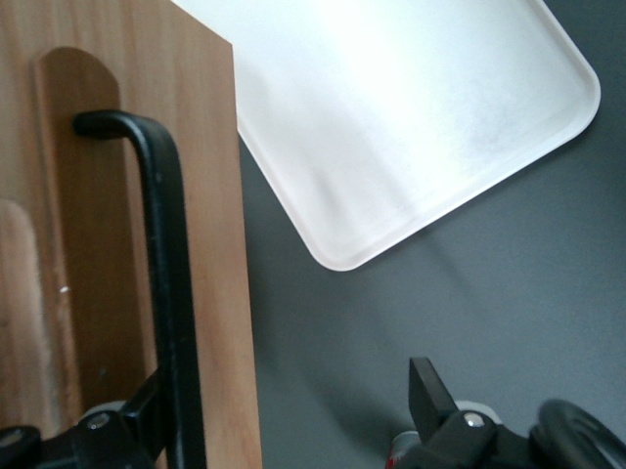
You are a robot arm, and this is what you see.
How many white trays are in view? One white tray
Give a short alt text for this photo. Wooden item with black handle beside a white tray
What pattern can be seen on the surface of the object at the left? It has a wood grain pattern with fine lines running along it.
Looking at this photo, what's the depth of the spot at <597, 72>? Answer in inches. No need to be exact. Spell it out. Eleven inches
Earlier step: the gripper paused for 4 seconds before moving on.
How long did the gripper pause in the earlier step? The gripper paused for 4 seconds.
